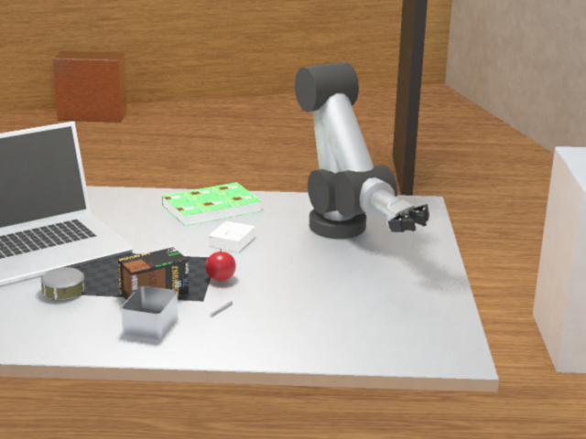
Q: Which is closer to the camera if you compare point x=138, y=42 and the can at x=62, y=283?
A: the can at x=62, y=283
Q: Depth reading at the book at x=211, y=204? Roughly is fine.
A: 2.4 m
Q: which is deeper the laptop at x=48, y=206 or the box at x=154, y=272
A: the laptop
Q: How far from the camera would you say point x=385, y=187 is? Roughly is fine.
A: 2.2 m
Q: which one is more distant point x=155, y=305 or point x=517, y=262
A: point x=517, y=262
